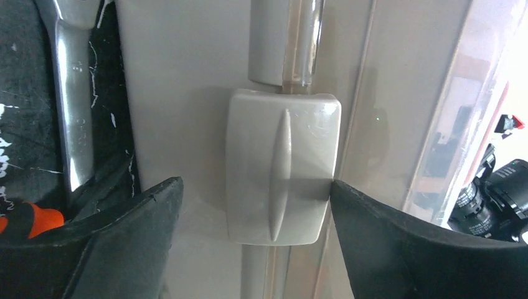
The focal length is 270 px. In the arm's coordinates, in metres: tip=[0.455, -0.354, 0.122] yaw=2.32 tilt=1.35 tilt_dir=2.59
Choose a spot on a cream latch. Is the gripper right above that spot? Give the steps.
Cream latch: at (281, 167)
Going straight down, the gripper lands at: (254, 184)
Gap right in the picture ≈ -0.003 m
Gap up in the picture ≈ 0.016 m
Picture right, in the arm's axes = (cos(yaw), sin(yaw)) = (cos(2.32), sin(2.32)) = (-0.681, 0.732)
Picture up, in the arm's axes = (-sin(yaw), cos(yaw)) = (-0.732, -0.681)
Move = gap right × picture right + gap up × picture up = -0.003 × (-0.681, 0.732) + 0.016 × (-0.732, -0.681) = (-0.010, -0.013) m
Goal = tip + move = (0.455, -0.354) + (-0.010, -0.013) = (0.445, -0.367) m
Length of the move = √((-0.010)² + (-0.013)²) = 0.016 m
Lined up (within 0.02 m)? 0.016 < 0.02, so yes
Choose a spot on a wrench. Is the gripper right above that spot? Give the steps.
Wrench: at (75, 93)
Going straight down, the gripper lands at: (254, 184)
Gap right in the picture ≈ -0.003 m
Gap up in the picture ≈ 0.045 m
Picture right, in the arm's axes = (cos(yaw), sin(yaw)) = (cos(2.32), sin(2.32)) = (-0.681, 0.732)
Picture up, in the arm's axes = (-sin(yaw), cos(yaw)) = (-0.732, -0.681)
Move = gap right × picture right + gap up × picture up = -0.003 × (-0.681, 0.732) + 0.045 × (-0.732, -0.681) = (-0.031, -0.033) m
Goal = tip + move = (0.455, -0.354) + (-0.031, -0.033) = (0.424, -0.387) m
Length of the move = √((-0.031)² + (-0.033)²) = 0.045 m
Lined up (within 0.02 m)? 0.045 ≥ 0.02, so no
